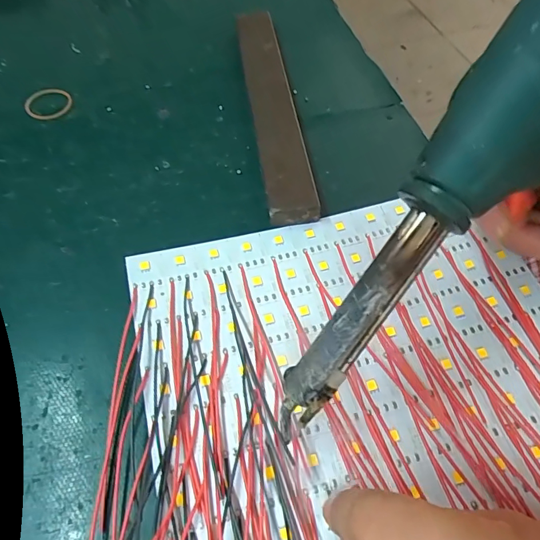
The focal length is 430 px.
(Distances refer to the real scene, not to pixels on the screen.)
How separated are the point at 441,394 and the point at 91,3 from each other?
1.386 ft

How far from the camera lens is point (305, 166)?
27.1 centimetres

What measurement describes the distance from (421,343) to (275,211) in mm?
107

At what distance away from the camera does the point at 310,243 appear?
25.5cm

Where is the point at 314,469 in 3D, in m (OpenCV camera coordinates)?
(0.020, 0.088, 0.191)

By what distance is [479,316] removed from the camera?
8.92 inches

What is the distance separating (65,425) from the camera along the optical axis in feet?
0.658

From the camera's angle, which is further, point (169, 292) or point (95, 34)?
point (95, 34)

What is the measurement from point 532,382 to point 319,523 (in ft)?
0.395

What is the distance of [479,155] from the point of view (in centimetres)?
13.7

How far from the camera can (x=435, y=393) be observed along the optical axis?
0.685ft

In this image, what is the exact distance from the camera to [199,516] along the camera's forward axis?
0.181 meters

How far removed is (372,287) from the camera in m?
0.152

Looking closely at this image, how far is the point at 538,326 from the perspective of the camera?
0.733ft

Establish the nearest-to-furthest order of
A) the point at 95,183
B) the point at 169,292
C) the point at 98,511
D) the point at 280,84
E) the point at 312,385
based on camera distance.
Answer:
the point at 312,385 → the point at 98,511 → the point at 169,292 → the point at 95,183 → the point at 280,84

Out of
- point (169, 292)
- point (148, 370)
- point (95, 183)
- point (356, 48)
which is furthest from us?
point (356, 48)

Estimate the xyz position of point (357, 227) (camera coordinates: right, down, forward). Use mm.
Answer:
(53, -25, 261)

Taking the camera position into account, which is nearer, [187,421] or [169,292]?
[187,421]

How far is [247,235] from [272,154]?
5.8 centimetres

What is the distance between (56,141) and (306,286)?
0.200m

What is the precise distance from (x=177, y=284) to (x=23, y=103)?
0.637ft

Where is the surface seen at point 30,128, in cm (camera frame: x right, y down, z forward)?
(-16.6, -9.7, 30.0)
